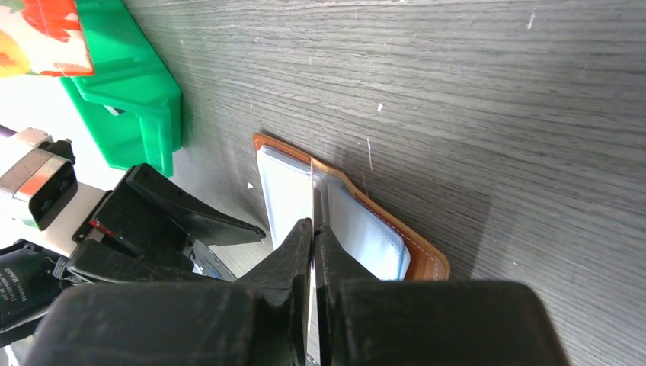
does the camera sit more than 10 inches from the point at (437, 237)
(yes/no) No
Can you measure the point at (212, 139) to the point at (436, 102)? Use inches. Digits only. 9.3
What is the distance between the camera and the point at (64, 41)? Use inches. Digits only. 6.2
In this picture, how far from the camera is the point at (20, 190)? Use inches. Digits only. 7.9
which of the point at (518, 81) and the point at (436, 102) does the camera see from farther away point at (436, 102)
Is the point at (183, 155) more distant from the camera than 30 inches? (yes/no) No
At what distance from the camera does the point at (212, 139) appear? Use inches. Digits only. 12.1
Find the real distance, not the image one, between the point at (437, 237) and the point at (183, 155). Use inches. Digits only. 13.6
